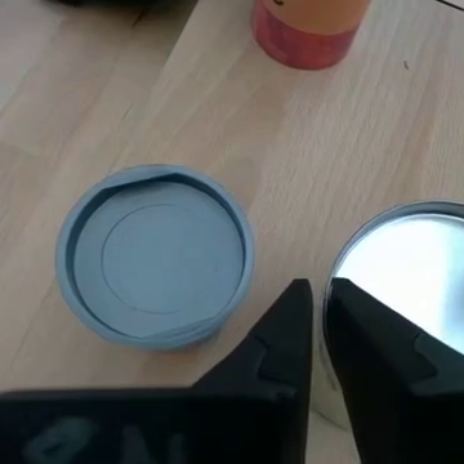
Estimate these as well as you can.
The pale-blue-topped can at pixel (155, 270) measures 6.3 centimetres across.
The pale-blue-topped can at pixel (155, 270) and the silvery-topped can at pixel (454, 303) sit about 9.7 centimetres from each other.
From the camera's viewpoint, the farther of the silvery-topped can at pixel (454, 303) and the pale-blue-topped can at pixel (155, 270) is the pale-blue-topped can.
